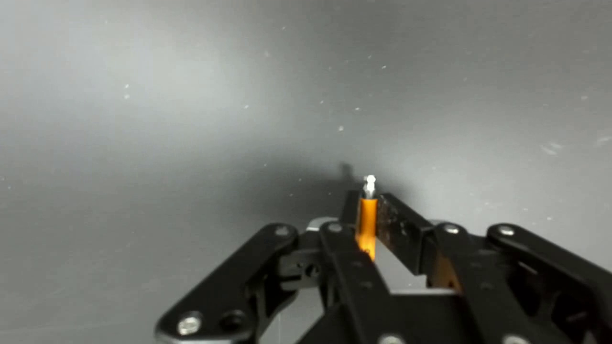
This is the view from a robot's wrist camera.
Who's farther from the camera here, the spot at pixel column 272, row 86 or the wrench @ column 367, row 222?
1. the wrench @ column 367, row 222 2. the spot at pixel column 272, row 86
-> 2
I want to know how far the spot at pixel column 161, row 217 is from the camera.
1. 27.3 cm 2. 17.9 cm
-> 2
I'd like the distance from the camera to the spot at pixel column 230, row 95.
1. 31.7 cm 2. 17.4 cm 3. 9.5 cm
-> 2
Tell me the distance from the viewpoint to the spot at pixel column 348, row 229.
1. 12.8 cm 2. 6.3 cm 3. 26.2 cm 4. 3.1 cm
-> 1
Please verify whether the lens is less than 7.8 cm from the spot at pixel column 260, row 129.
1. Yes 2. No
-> 2
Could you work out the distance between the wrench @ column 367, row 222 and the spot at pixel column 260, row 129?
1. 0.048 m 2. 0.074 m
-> 2
